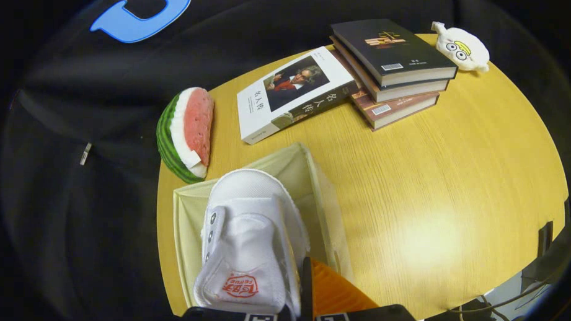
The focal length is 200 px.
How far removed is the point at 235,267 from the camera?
109 mm

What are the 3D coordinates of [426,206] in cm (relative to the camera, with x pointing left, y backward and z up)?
(-23.9, -27.6, -8.2)

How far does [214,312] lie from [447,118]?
19.26 inches

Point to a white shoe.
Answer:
(250, 241)

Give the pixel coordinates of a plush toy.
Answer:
(461, 48)

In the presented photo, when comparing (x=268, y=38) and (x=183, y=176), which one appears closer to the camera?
(x=183, y=176)

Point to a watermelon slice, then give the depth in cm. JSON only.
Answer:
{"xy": [186, 132], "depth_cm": 41.8}

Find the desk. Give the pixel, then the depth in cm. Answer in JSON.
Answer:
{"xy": [439, 186], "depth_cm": 27.9}

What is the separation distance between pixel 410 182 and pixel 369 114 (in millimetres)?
157

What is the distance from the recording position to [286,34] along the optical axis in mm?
569

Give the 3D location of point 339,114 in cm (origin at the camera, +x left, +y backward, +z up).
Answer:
(-11.2, -41.0, 11.2)

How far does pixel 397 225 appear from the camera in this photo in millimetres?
285

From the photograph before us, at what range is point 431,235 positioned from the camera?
0.828 ft

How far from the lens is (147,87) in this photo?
0.59 m

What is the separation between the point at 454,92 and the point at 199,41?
2.468 feet

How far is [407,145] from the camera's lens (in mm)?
333

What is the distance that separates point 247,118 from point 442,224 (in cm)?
45.9

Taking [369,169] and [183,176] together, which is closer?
[369,169]

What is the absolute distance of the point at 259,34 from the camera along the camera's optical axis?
0.55 m

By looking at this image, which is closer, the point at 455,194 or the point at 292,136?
the point at 455,194

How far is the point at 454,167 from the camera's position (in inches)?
10.98

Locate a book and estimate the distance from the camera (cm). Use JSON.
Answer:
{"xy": [294, 92], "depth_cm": 39.9}

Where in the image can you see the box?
(316, 191)
